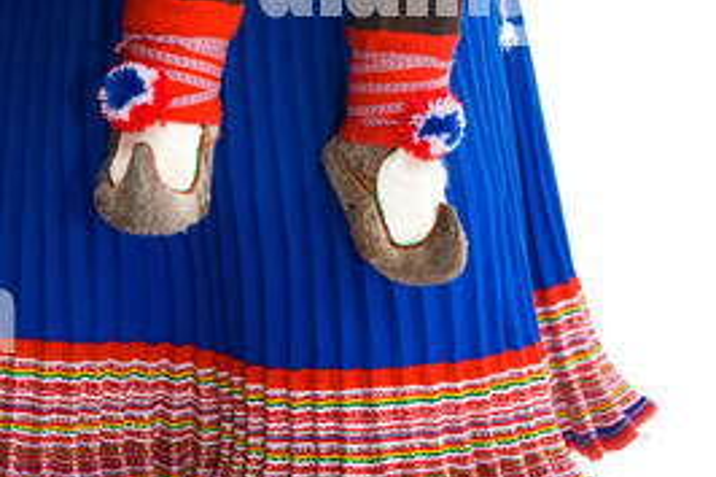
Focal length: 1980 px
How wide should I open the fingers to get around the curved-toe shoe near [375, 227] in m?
0.06 m
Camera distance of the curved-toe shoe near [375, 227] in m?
1.26 m
